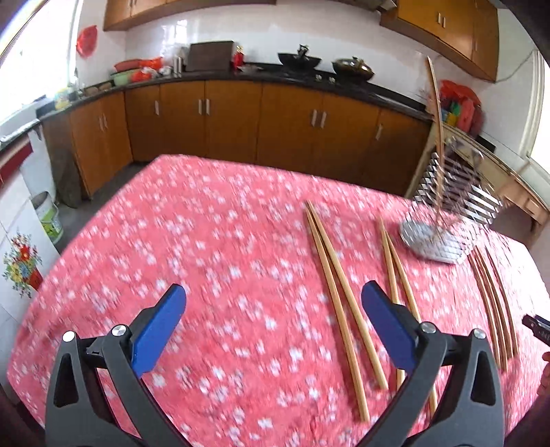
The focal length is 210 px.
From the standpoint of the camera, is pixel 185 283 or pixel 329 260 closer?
pixel 185 283

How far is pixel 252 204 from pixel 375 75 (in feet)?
5.978

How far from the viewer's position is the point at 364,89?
4.292ft

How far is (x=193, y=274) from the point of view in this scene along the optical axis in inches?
7.77

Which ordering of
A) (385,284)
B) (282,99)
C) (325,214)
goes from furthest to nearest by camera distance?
1. (282,99)
2. (325,214)
3. (385,284)

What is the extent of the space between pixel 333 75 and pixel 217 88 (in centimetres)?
89.6

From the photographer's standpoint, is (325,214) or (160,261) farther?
(325,214)

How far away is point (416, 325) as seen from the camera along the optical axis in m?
0.064

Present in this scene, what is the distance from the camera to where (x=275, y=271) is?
214mm

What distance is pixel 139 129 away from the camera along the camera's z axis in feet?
4.371

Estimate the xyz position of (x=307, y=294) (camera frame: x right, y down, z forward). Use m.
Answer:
(0.032, 0.069, 0.198)

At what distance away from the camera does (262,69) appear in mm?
1358

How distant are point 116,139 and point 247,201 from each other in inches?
65.32

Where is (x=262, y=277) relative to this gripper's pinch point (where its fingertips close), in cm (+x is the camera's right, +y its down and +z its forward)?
(-1.2, 1.9, 7.7)

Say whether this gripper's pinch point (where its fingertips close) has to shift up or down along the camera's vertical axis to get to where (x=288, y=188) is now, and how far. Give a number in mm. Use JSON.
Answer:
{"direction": "up", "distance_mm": 91}

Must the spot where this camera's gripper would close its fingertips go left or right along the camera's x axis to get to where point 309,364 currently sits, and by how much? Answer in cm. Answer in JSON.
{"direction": "right", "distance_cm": 2.9}

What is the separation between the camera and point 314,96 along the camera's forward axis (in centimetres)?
109.3

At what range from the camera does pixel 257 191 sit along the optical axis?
318 mm

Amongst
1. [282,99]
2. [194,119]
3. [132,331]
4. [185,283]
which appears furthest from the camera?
[194,119]

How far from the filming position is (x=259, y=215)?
0.279m

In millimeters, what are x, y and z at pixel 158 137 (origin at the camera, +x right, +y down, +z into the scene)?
(-901, -672, 1374)

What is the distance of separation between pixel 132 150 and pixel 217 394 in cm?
196.2

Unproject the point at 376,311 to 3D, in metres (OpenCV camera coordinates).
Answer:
(0.051, 0.044, 0.090)

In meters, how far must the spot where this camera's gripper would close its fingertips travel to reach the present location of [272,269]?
0.086

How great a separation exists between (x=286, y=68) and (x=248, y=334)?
62.50 inches

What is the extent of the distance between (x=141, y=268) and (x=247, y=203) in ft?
0.544

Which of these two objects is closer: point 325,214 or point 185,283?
point 185,283
